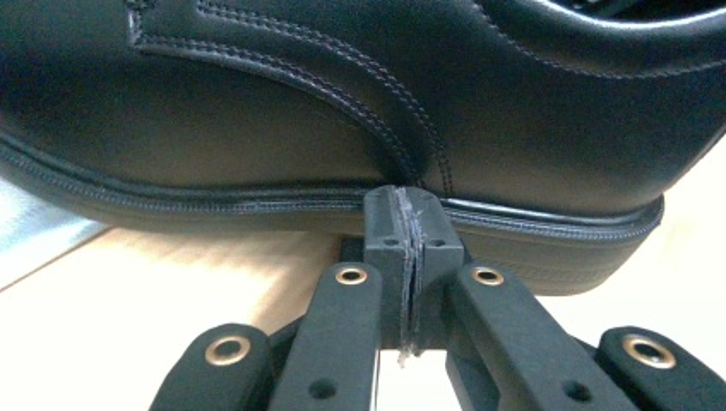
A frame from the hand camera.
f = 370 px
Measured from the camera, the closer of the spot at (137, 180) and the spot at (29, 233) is the spot at (137, 180).
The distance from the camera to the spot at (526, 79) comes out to 0.100 m.
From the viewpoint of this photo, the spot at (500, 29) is 0.093 m away.
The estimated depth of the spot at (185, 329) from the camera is 0.140 m.
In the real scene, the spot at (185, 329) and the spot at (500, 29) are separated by 0.144 m, point to point.
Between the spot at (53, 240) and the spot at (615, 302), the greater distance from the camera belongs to the spot at (615, 302).
